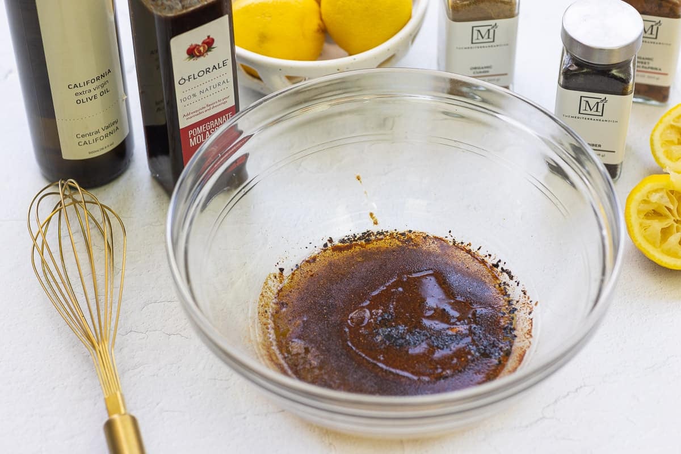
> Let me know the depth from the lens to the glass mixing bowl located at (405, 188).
744mm
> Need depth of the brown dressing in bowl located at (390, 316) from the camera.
660mm
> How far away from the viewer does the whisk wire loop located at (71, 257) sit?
723mm
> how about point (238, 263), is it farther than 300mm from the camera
yes
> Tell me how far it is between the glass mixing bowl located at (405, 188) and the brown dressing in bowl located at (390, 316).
107mm
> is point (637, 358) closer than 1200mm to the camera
yes
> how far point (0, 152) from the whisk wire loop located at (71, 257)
101mm
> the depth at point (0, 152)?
785mm
